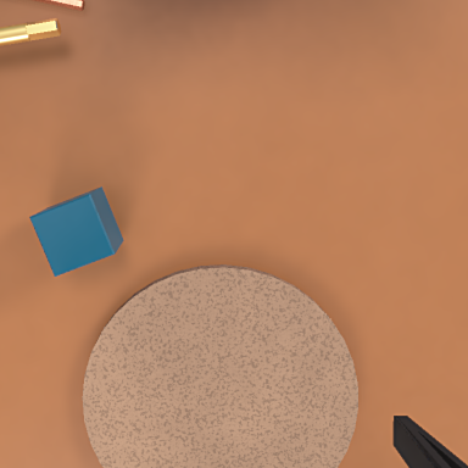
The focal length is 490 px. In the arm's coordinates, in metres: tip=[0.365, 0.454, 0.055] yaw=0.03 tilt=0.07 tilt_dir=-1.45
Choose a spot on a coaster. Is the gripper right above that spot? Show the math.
Coaster: at (219, 379)
Spot straight below the gripper: (192, 334)
Offset right in the picture ~ 0.009 m
Offset up in the picture ~ -0.017 m
Picture right, in the arm's axes = (cos(yaw), sin(yaw)) = (cos(0.03), sin(0.03)) = (1.000, 0.030)
Picture up, in the arm's axes = (-sin(yaw), cos(yaw)) = (-0.030, 1.000)
Move = offset right * picture right + offset up * picture up = 0.009 * (1.000, 0.030) + (-0.017) * (-0.030, 1.000) = (0.010, -0.017) m
Target = tip + move = (0.365, 0.454) + (0.010, -0.017) = (0.375, 0.437) m
Distance to move = sqrt(0.010**2 + (-0.017)**2) = 0.01972 m
Lined up (within 0.02 m)? 0.01972 < 0.02, so yes
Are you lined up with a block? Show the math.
Block: at (77, 232)
Spot straight below the gripper: (192, 334)
Offset right in the picture ~ -0.038 m
Offset up in the picture ~ 0.041 m
Picture right, in the arm's axes = (cos(yaw), sin(yaw)) = (cos(0.03), sin(0.03)) = (1.000, 0.030)
Picture up, in the arm's axes = (-sin(yaw), cos(yaw)) = (-0.030, 1.000)
Move = offset right * picture right + offset up * picture up = -0.038 * (1.000, 0.030) + 0.041 * (-0.030, 1.000) = (-0.039, 0.040) m
Target = tip + move = (0.365, 0.454) + (-0.039, 0.040) = (0.326, 0.494) m
Distance to move = sqrt((-0.039)**2 + 0.040**2) = 0.056 m
Lined up (within 0.02 m)? 0.056 >= 0.02, so no
